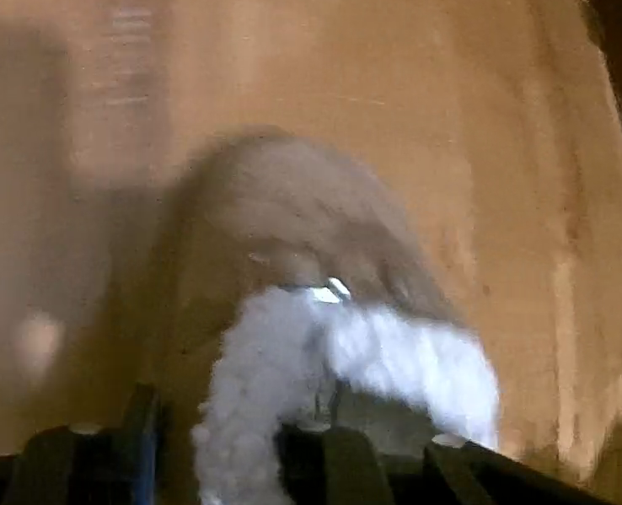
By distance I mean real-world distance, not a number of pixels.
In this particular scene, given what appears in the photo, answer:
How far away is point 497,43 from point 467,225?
154mm

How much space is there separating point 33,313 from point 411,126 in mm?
235

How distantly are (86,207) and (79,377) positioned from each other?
2.75 inches

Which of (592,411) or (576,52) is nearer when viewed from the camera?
(592,411)

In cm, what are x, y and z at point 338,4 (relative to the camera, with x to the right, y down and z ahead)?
(2.0, -14.4, 34.8)

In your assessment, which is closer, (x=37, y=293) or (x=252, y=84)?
(x=37, y=293)

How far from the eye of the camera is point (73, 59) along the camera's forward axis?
25.4cm

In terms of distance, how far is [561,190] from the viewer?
0.431 meters

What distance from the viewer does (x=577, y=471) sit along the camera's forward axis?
391 millimetres

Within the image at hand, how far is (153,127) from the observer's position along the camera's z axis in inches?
10.64

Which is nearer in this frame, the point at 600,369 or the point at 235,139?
the point at 235,139

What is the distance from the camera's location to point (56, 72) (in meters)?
0.249

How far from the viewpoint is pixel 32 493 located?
75 millimetres

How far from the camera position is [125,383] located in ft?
0.798

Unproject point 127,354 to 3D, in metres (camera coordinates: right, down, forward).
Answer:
(-0.074, 0.042, 0.246)

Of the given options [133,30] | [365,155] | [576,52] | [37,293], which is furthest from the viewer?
[576,52]

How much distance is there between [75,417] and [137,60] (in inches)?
6.34

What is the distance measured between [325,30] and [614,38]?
12.90 inches

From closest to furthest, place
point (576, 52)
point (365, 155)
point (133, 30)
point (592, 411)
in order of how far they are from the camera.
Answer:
point (133, 30) < point (365, 155) < point (592, 411) < point (576, 52)

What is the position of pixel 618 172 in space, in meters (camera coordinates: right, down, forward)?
(0.260, -0.066, 0.480)

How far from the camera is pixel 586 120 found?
0.471 m

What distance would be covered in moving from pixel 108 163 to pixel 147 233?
0.113ft

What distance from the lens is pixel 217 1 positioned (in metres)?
0.302
